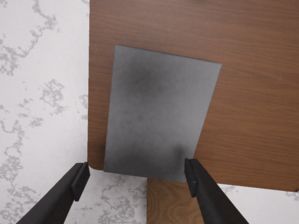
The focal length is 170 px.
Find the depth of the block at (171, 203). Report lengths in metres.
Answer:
Measured from the camera, the block at (171, 203) is 0.152 metres away.
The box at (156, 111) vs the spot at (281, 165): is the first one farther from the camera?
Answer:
No
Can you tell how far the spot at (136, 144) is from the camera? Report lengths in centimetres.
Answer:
The camera sees the spot at (136, 144) at a depth of 13.6 centimetres.
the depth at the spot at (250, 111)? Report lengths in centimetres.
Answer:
Seen from the camera, the spot at (250, 111) lies at a depth of 15.6 centimetres.
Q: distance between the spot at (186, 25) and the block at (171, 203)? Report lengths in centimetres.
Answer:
The direct distance between the spot at (186, 25) and the block at (171, 203) works out to 14.8 centimetres.
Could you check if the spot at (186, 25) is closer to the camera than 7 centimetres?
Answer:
No
